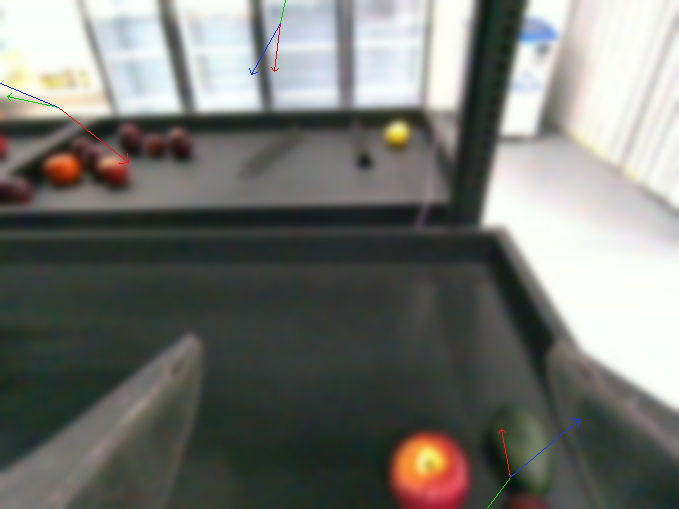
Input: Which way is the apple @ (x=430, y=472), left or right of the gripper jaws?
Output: right
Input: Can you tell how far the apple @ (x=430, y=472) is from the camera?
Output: ~41 centimeters
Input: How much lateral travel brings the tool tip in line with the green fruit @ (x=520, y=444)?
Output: 19 centimeters to the right
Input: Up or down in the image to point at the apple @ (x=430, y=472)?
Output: down
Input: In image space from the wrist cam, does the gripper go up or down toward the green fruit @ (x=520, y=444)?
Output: down
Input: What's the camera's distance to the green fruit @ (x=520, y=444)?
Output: ~46 centimeters
